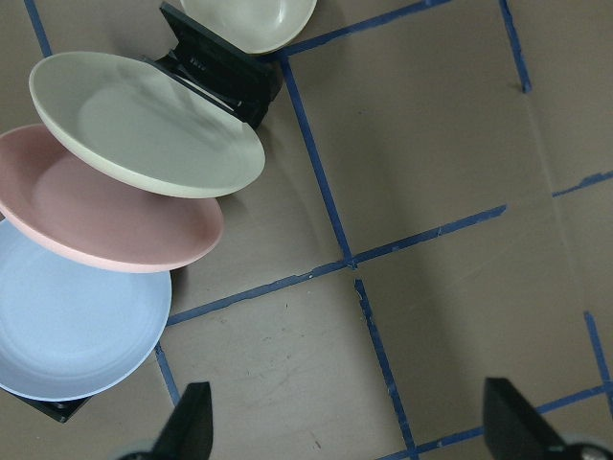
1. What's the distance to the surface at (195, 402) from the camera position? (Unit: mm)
130 millimeters
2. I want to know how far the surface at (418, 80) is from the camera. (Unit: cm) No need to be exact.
49 centimeters
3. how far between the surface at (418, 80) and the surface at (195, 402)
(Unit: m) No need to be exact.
0.44 meters
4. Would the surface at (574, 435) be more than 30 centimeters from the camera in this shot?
yes
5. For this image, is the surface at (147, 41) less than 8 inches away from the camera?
no
